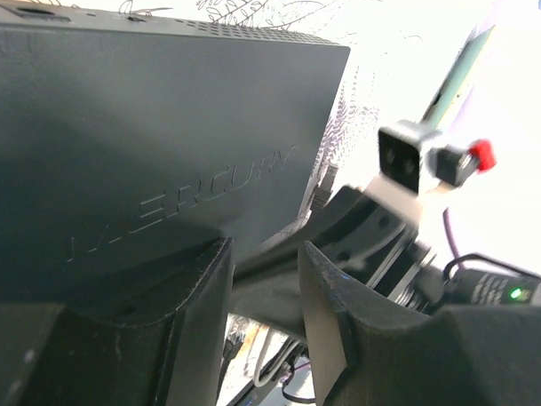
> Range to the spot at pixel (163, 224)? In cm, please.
Roughly 11.2 cm
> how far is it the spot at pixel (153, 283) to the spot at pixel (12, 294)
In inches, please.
Roughly 1.9 in
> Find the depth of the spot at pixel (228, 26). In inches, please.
Roughly 4.9 in
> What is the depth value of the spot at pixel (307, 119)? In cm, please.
Roughly 16.2 cm
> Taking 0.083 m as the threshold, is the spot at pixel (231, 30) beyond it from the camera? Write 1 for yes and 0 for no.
1
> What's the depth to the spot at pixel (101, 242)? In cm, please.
Roughly 9.4 cm
